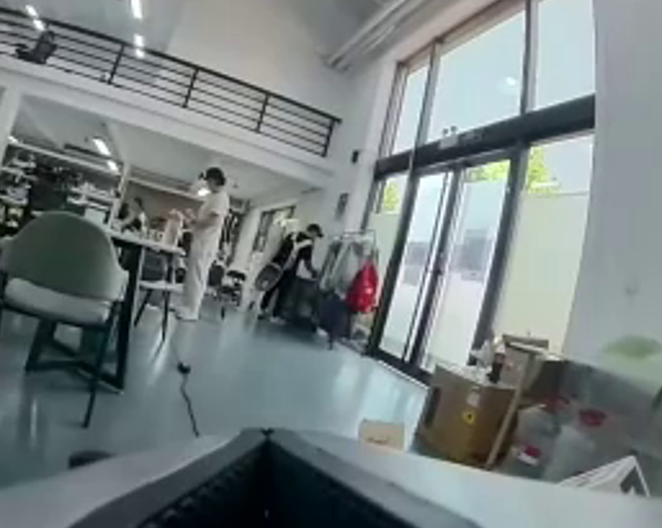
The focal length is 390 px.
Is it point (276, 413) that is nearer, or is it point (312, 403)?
point (276, 413)

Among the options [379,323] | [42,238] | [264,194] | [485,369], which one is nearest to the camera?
[42,238]

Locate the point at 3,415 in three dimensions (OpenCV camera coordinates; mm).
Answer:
(-1158, 578, 1070)

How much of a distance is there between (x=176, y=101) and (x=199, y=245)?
3.260 meters

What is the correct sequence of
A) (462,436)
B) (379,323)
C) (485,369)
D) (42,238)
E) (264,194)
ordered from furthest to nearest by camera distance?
(264,194) → (379,323) → (485,369) → (462,436) → (42,238)

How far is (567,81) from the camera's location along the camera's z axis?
3.193 m

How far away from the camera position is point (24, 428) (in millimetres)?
1064

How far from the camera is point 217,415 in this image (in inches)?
72.41

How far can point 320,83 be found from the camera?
21.884 feet

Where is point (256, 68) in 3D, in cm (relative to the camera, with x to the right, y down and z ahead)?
(-121.5, -337.1, 611.9)

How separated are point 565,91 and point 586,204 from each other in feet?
3.729

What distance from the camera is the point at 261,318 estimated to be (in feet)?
18.183

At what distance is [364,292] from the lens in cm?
464.8

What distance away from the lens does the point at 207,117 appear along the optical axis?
562.7 cm

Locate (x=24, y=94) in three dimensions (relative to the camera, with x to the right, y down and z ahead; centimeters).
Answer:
(-451.1, -255.0, 441.3)

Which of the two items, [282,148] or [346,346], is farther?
[282,148]

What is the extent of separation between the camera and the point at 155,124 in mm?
5337

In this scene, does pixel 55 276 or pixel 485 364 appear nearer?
pixel 55 276

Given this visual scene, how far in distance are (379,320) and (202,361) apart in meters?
2.686

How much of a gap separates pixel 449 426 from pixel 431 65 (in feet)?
15.724

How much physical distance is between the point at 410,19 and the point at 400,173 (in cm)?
236.7

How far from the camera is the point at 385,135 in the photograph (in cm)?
594.7

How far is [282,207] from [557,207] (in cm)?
544.7
